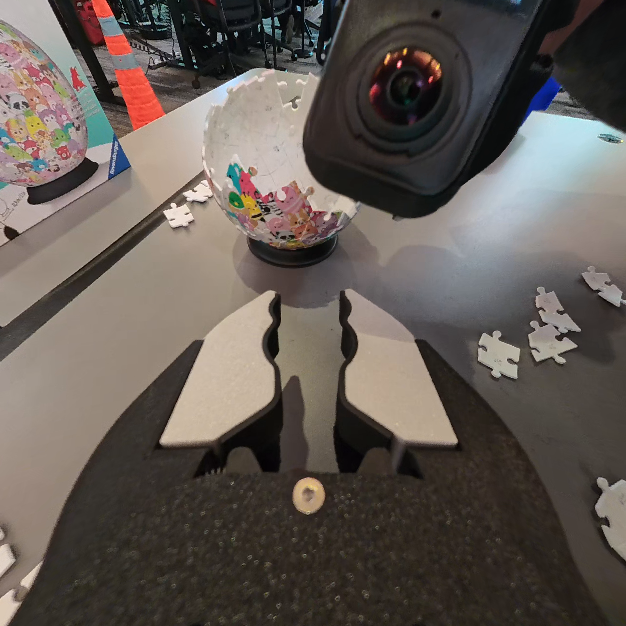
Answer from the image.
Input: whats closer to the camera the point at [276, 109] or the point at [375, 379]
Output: the point at [375, 379]
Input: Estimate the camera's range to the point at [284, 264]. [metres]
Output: 0.239 metres
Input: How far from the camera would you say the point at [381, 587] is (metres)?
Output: 0.039 metres
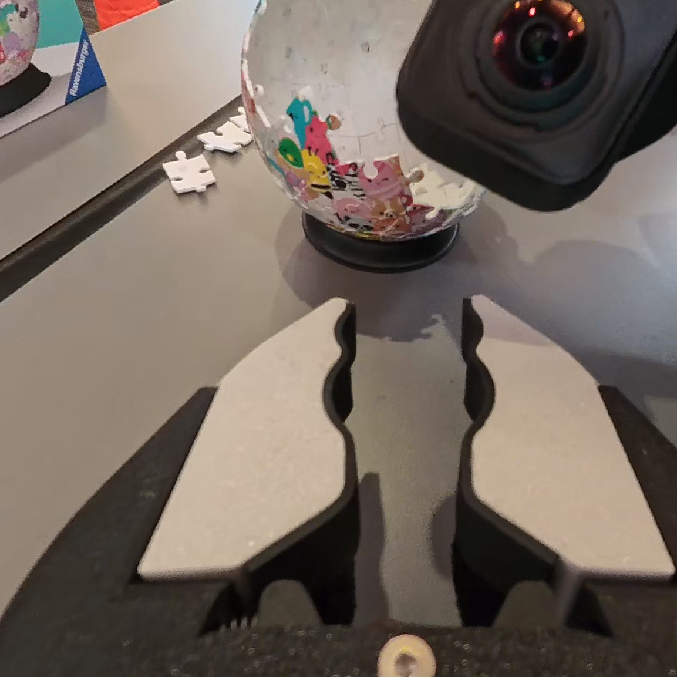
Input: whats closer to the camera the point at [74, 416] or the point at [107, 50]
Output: the point at [74, 416]
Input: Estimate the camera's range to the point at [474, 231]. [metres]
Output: 0.271 metres
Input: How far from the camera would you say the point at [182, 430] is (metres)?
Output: 0.089 metres
